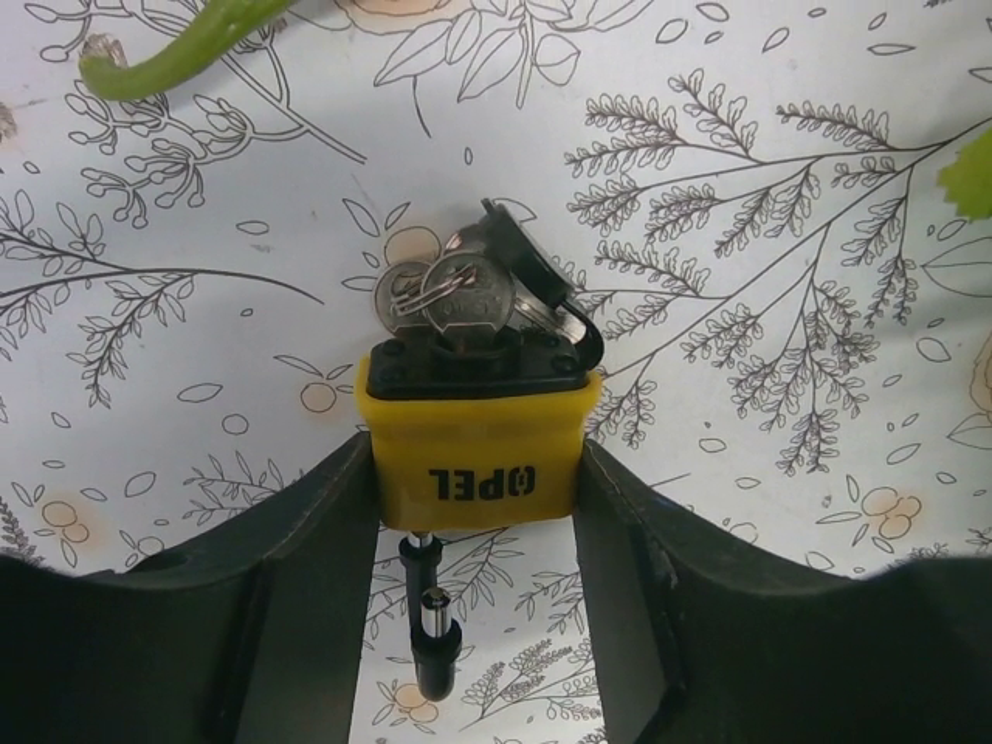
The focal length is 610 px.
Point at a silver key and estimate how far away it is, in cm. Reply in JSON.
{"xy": [473, 313], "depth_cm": 12.3}
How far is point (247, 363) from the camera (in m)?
0.144
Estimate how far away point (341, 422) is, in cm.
15.0
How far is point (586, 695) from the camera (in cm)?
18.0
